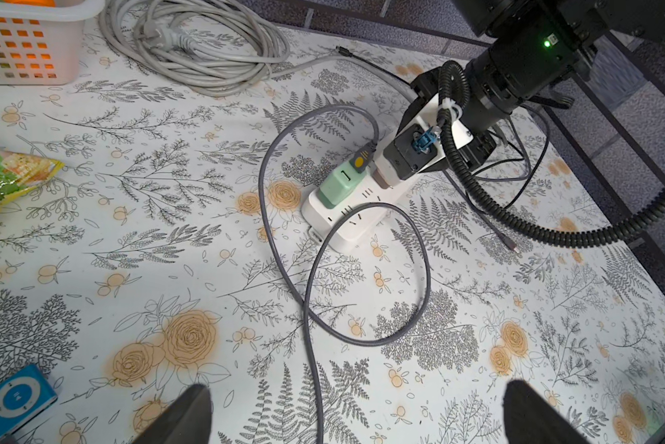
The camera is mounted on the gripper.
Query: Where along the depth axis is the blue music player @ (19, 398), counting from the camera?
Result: ~223 millimeters
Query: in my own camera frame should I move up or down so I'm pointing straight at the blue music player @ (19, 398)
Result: down
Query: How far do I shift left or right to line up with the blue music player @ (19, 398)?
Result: left by 217 millimeters
